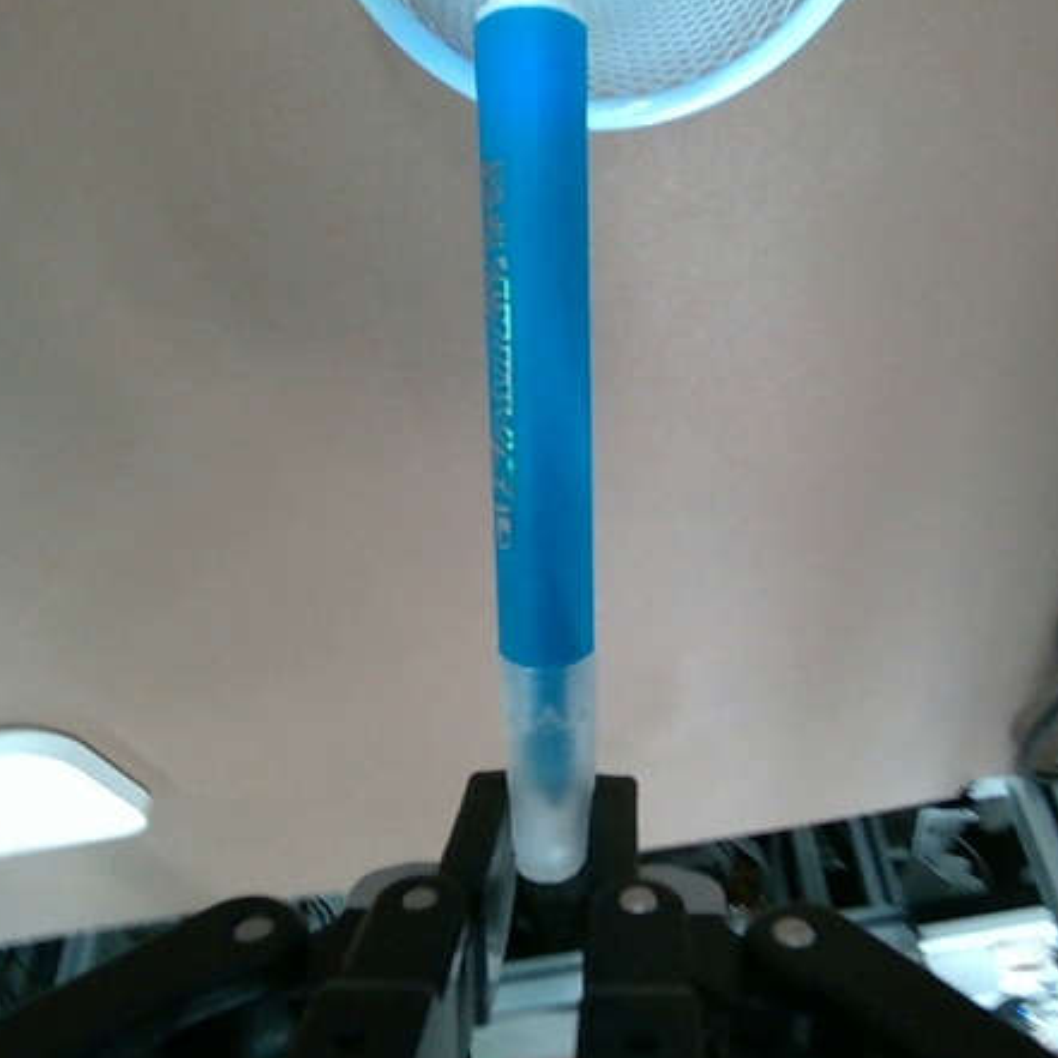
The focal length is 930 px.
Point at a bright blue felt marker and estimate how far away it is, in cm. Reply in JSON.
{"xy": [531, 34], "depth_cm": 11.2}
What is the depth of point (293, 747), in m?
0.531
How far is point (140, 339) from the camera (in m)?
0.299
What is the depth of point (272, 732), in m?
0.515
